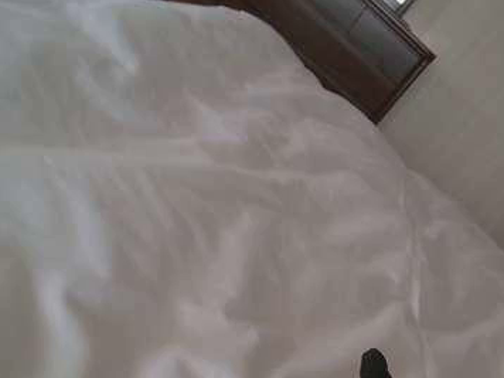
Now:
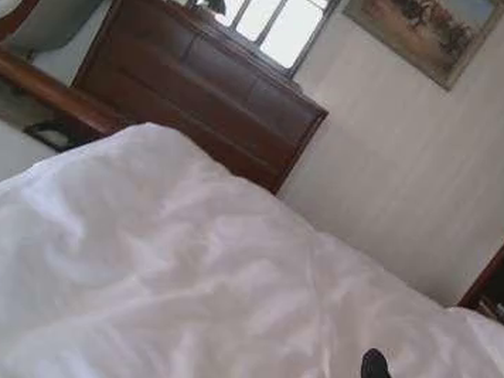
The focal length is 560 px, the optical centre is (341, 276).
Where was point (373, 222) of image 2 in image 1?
[461, 186]
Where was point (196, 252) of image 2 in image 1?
[274, 140]
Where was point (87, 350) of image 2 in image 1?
[98, 190]
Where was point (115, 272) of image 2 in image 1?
[168, 126]
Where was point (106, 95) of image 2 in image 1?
hidden
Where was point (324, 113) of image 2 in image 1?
[431, 57]
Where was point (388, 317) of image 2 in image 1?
[485, 271]
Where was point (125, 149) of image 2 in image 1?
[210, 18]
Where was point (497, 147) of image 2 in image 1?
out of view
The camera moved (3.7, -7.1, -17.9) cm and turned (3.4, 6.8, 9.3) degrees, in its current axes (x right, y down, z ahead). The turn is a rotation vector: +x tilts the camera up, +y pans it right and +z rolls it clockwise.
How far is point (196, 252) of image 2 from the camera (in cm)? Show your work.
Match in image 1: (274, 140)
Lens distortion: small
Corrected for the turn = (274, 140) rotated by (-3.4, -6.8, -9.3) degrees = (188, 190)
Shift in y = 190 - 252 = -62 px
Pixels from centre = 190 - 276 = -86 px
Depth = (focal length * move down - pixels from centre * move ahead) / shift = (560 * (-7.1) - (-86) * (-17.9)) / (-62) = (-3976 - 1539.4) / (-62) = -5515.4 / (-62) = 89.0 cm
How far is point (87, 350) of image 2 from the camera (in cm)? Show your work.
Match in image 1: (98, 190)
Lens distortion: small
Corrected for the turn = (98, 190) rotated by (-3.4, -6.8, -9.3) degrees = (7, 267)
Shift in y = 267 - 350 = -83 px
Pixels from centre = 267 - 276 = -9 px
Depth = (focal length * move down - pixels from centre * move ahead) / shift = (560 * (-7.1) - (-9) * (-17.9)) / (-83) = (-3976 - 161.1) / (-83) = -4137.1 / (-83) = 49.8 cm
